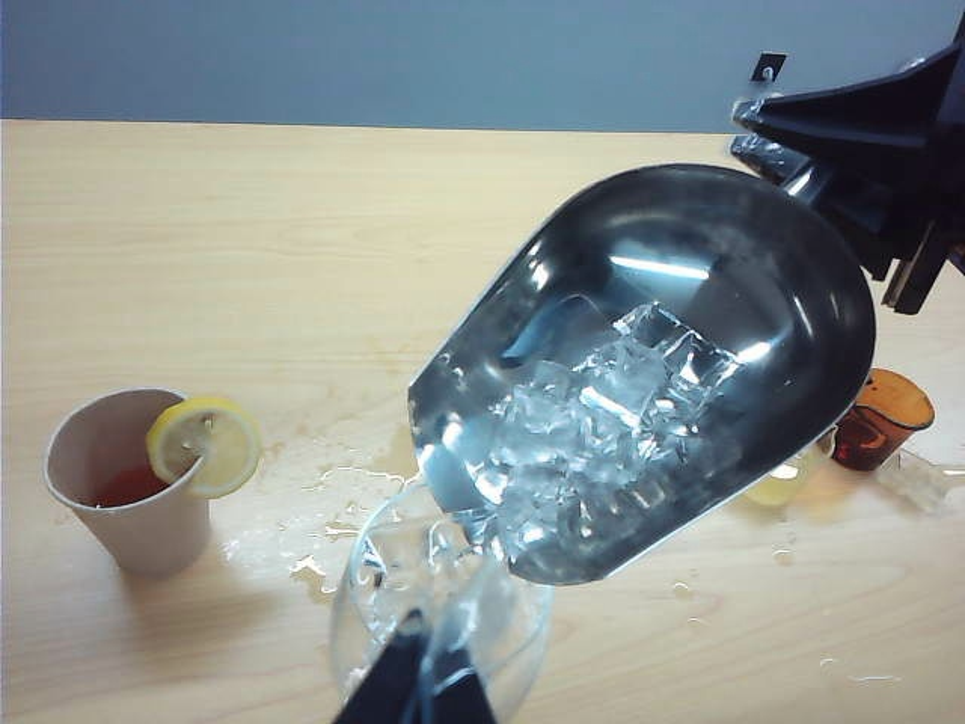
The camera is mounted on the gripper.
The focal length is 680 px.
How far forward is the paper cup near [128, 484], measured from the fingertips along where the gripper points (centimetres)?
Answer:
24.3 cm
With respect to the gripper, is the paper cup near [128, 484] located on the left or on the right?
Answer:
Left
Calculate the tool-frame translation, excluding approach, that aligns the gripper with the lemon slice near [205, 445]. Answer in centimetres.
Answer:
Left by 13.8 cm and down by 12.3 cm
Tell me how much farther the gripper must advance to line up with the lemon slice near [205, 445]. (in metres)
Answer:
0.215 m
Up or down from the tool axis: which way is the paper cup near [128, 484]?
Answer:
Down
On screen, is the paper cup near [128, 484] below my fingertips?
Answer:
No
